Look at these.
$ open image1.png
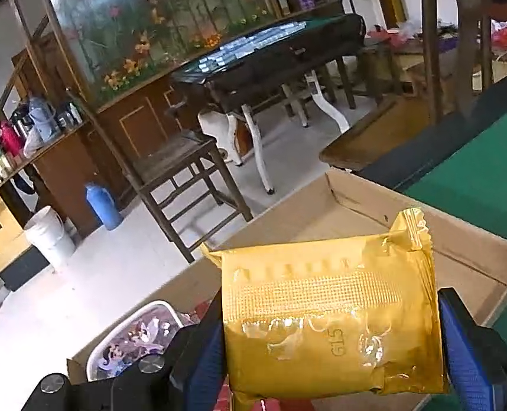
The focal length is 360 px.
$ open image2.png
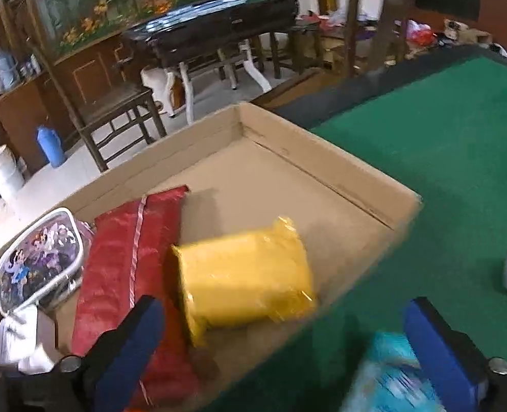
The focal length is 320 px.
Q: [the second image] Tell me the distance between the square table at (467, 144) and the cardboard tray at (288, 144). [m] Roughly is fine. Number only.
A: 0.2
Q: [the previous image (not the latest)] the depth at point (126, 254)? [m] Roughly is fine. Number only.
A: 2.1
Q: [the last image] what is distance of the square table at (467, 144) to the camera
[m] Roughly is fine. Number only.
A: 0.3
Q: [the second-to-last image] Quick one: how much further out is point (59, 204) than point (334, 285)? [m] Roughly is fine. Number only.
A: 2.4
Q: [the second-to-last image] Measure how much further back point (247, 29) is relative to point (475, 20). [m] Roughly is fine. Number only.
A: 2.3
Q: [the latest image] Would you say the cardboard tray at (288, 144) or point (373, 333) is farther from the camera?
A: cardboard tray at (288, 144)
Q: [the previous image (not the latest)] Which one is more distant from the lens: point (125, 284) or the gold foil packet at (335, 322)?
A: point (125, 284)
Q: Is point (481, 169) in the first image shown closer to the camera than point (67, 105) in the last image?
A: Yep.
